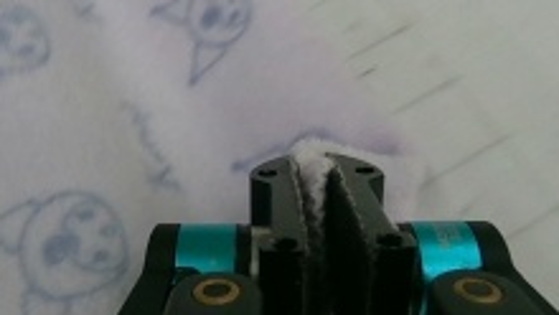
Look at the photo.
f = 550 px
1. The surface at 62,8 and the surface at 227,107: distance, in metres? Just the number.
0.062
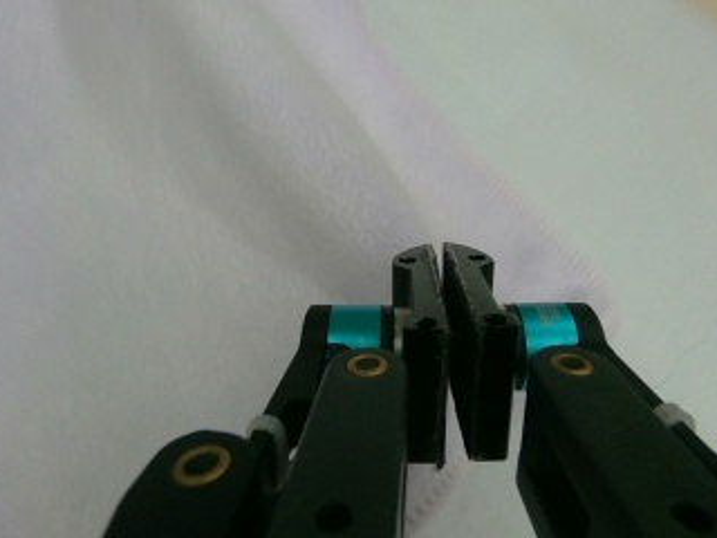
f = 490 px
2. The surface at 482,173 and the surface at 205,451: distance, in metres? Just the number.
0.165
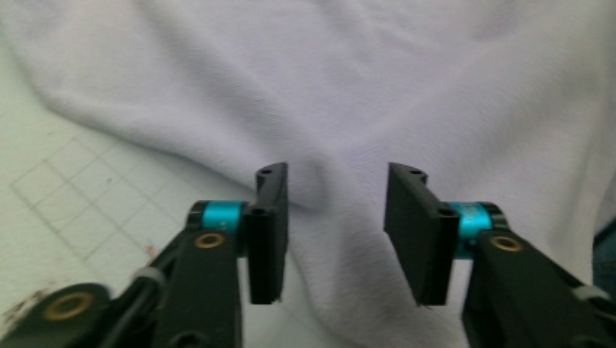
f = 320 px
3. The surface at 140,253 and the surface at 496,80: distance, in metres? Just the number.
0.226
